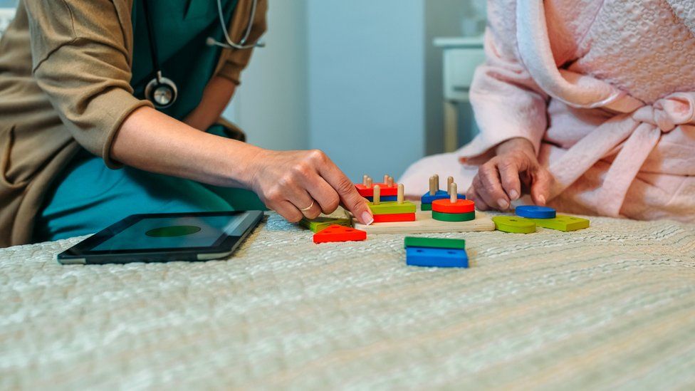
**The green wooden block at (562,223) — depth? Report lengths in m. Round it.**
roughly 1.09 m

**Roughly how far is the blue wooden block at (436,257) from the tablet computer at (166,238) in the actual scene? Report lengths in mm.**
roughly 293 mm

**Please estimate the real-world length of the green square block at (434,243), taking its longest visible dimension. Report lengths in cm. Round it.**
roughly 6 cm

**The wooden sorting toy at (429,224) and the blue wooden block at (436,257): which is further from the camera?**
the wooden sorting toy

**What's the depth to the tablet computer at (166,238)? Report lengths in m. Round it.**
roughly 1.00 m

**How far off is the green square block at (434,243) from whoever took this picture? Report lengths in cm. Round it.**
roughly 94 cm

